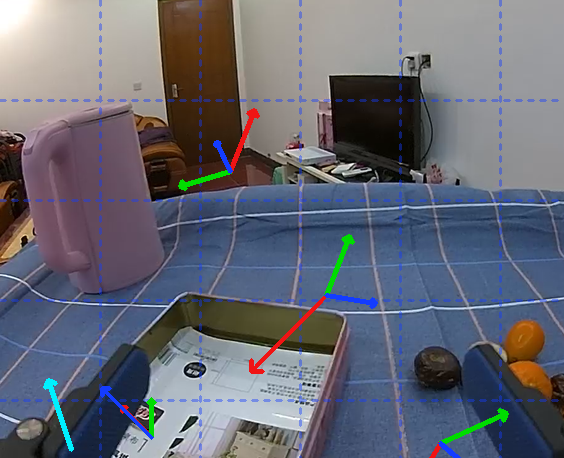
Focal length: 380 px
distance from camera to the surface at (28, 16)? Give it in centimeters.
299 centimeters
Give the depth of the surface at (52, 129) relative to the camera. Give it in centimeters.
33 centimeters
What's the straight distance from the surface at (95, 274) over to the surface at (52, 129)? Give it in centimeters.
18 centimeters
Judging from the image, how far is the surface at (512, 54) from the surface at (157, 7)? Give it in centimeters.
382 centimeters
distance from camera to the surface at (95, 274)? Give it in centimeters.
41 centimeters
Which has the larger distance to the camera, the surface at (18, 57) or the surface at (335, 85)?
The surface at (18, 57)
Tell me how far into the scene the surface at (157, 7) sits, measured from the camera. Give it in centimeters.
357 centimeters
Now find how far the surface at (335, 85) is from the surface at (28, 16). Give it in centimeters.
360 centimeters
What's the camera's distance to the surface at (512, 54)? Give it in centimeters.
111 centimeters
